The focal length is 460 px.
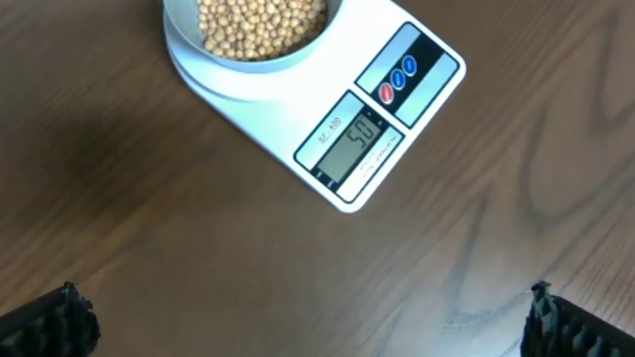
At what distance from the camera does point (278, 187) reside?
1.153 feet

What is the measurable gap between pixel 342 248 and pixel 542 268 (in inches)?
5.86

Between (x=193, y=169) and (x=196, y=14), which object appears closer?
(x=196, y=14)

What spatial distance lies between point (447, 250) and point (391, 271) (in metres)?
0.044

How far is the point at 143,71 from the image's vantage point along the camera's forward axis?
366 millimetres

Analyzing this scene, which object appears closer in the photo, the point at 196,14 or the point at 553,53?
the point at 196,14

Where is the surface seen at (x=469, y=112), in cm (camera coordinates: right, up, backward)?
(12.1, 5.2, -36.5)

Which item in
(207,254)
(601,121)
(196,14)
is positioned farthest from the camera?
(601,121)

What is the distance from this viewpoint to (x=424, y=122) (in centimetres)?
34.8

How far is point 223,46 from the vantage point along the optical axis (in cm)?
31.7

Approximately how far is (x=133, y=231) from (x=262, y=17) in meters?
0.184

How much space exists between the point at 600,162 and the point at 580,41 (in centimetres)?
10.2

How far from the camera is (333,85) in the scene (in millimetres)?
342

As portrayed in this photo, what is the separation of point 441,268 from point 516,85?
160 millimetres

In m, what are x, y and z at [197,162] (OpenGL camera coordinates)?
(-0.092, 0.013, -0.354)

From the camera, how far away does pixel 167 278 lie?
33.8cm

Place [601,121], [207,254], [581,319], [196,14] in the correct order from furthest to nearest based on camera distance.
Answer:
1. [601,121]
2. [207,254]
3. [196,14]
4. [581,319]

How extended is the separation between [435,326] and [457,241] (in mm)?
63

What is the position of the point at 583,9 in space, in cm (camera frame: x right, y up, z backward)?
(22.5, 14.3, -38.4)

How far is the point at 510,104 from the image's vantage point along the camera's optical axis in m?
0.367

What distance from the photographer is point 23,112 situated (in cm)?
35.8

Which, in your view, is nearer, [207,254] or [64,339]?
[64,339]

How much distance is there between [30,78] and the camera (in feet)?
1.193
